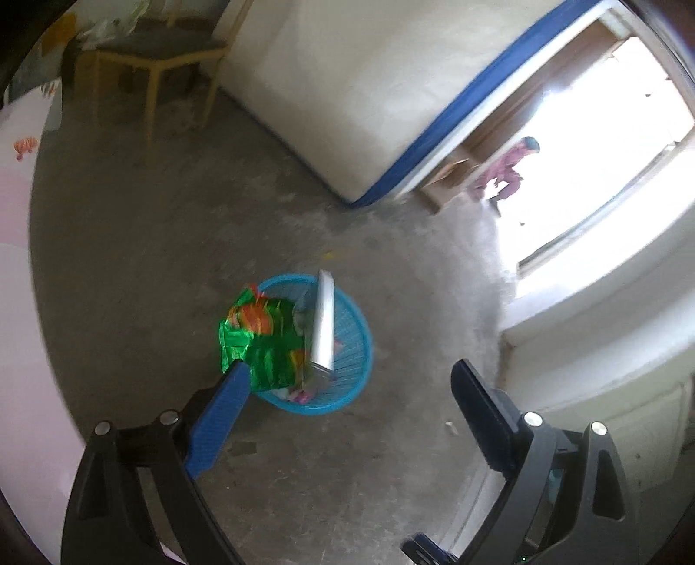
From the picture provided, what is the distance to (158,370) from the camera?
0.44 metres

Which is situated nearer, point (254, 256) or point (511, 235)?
point (254, 256)

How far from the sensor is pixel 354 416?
0.64 m

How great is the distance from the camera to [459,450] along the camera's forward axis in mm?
747

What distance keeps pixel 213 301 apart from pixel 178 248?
0.18m

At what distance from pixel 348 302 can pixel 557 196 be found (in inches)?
108.43

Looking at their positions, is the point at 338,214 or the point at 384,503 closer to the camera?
the point at 384,503

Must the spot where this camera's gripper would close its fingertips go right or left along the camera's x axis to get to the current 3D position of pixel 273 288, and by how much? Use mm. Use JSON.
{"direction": "left", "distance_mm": 145}

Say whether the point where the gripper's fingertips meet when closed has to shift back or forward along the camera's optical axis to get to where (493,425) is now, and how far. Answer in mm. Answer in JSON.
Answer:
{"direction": "back", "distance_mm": 60}

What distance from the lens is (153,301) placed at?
49.8 cm

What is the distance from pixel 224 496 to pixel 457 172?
1.84 meters

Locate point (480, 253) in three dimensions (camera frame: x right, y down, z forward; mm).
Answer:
(808, -229, 1483)

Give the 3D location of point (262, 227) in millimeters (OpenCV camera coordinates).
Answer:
(-254, -187, 749)

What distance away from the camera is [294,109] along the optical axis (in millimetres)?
841

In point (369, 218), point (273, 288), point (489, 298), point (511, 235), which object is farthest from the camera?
point (511, 235)

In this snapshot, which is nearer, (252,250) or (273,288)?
(273,288)

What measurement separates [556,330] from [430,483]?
972 mm

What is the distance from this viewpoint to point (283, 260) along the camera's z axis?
2.421ft

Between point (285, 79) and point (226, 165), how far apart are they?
427 millimetres

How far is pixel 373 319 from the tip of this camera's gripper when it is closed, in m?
0.69

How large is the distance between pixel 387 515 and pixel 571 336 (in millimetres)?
1101

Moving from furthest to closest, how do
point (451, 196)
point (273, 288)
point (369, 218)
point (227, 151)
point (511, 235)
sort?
point (511, 235)
point (451, 196)
point (369, 218)
point (227, 151)
point (273, 288)

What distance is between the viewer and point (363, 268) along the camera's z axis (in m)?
0.89

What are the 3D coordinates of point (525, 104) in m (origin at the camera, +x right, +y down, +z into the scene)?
(1.174, -1.234, 1.149)

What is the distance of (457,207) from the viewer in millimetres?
1604

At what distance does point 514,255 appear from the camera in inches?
73.20

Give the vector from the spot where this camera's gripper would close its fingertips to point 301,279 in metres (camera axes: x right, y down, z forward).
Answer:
(-0.093, -0.057, 0.396)
